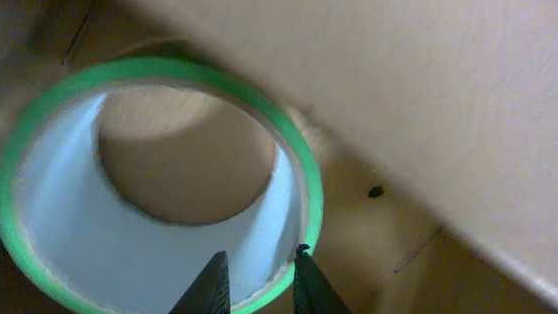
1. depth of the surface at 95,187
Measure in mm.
132 mm
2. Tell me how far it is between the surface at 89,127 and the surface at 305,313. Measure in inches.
4.3 in
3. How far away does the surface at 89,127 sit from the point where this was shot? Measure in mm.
128 mm
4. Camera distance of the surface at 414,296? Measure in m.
0.161 m
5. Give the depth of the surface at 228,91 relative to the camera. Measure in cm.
8.1 cm
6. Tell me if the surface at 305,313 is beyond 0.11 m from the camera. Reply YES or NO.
NO
